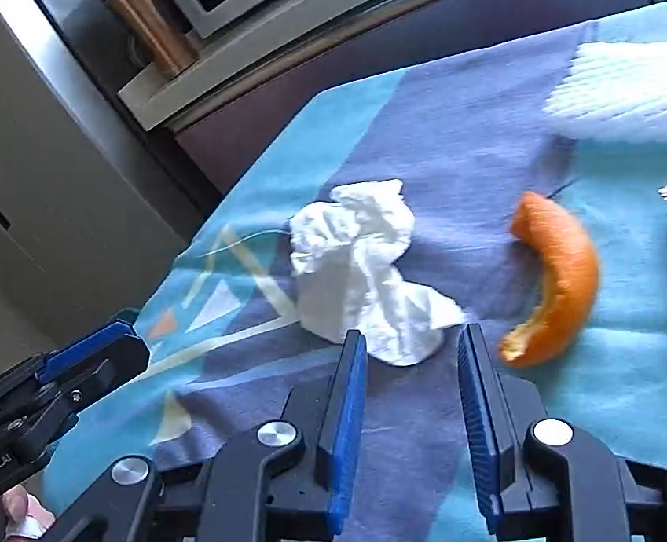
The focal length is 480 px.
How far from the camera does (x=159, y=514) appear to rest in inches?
2.81

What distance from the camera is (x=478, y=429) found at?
8.4 cm

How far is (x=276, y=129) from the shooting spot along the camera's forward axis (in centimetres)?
68.5

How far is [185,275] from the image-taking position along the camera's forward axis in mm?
367

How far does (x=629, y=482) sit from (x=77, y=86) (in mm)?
813

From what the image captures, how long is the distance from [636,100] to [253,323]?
0.23m

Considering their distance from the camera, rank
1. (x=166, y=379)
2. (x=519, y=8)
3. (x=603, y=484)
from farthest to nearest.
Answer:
1. (x=519, y=8)
2. (x=166, y=379)
3. (x=603, y=484)

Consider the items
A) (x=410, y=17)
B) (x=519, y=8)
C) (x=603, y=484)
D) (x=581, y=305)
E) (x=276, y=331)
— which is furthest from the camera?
(x=410, y=17)

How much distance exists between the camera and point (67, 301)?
44.37 inches

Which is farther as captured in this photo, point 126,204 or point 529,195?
point 126,204

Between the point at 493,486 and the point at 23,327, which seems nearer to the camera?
the point at 493,486

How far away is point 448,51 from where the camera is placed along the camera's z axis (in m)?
0.52

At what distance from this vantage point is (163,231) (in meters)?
0.79

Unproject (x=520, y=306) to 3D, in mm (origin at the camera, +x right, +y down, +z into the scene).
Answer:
(70, 14, 173)

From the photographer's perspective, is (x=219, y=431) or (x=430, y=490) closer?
(x=430, y=490)

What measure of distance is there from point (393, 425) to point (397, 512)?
1.38 inches

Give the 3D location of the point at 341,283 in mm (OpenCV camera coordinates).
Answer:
(3, 6, 210)

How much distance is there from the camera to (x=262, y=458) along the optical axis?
3.03 inches

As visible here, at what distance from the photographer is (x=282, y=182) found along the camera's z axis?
1.216 feet

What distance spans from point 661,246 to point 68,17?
0.85 m

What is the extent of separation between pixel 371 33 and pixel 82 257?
0.76 meters

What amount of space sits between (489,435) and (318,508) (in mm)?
33

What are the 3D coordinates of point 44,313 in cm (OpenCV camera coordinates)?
(-86.4, 14.1, 124.7)
